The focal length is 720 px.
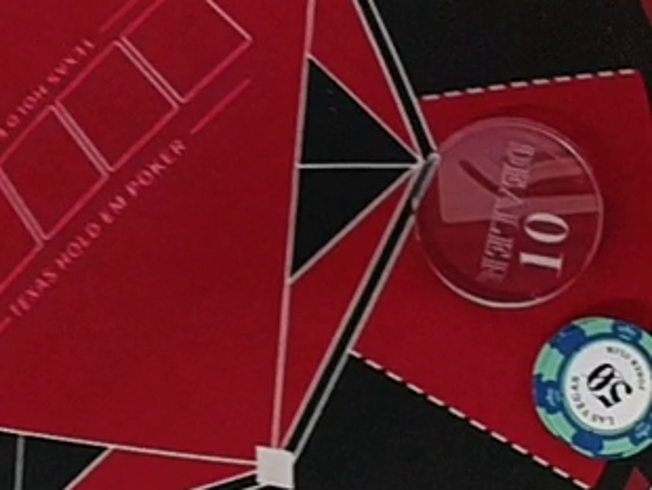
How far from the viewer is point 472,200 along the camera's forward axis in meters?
0.221

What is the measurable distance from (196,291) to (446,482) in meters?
0.105

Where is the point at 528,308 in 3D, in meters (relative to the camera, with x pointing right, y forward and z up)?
(0.063, 0.216, -0.019)

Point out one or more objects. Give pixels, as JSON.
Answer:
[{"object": "clear dealer disc", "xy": [510, 211]}]

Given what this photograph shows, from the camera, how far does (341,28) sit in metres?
0.252

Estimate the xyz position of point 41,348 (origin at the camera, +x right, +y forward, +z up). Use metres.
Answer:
(-0.107, 0.253, -0.038)

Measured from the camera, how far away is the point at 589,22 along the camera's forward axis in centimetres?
23.2

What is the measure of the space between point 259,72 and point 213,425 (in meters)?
0.126

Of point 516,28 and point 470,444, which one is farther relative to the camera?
point 516,28

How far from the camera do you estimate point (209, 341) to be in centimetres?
23.8

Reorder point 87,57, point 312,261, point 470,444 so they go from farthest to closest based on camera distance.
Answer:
1. point 87,57
2. point 312,261
3. point 470,444

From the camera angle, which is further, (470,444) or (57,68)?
(57,68)

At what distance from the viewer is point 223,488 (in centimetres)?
22.6

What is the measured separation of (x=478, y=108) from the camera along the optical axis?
0.769ft

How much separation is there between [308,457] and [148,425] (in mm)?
58

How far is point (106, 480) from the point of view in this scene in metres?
0.236

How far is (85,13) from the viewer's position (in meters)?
0.282

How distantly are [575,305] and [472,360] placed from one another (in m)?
0.037
